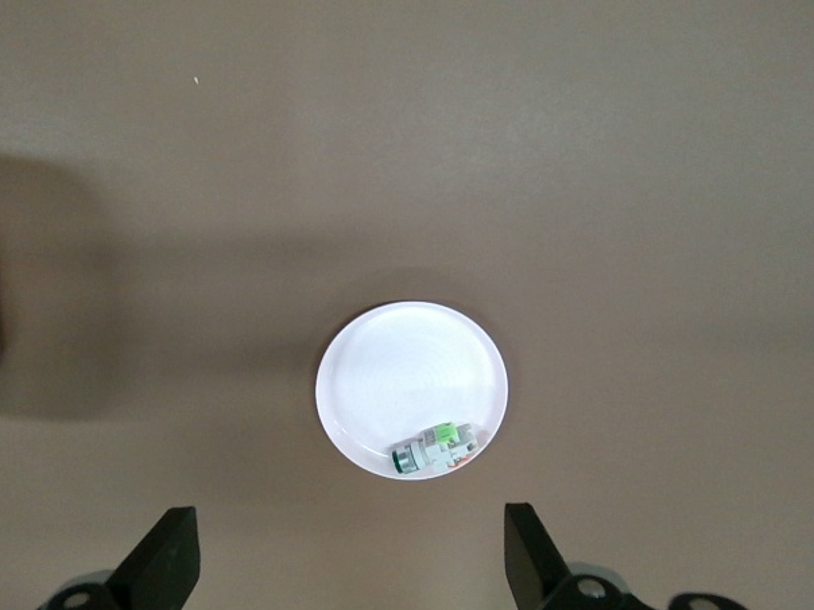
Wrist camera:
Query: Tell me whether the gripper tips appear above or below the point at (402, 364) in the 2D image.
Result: below
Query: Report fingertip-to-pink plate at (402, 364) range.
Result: 13.7 inches
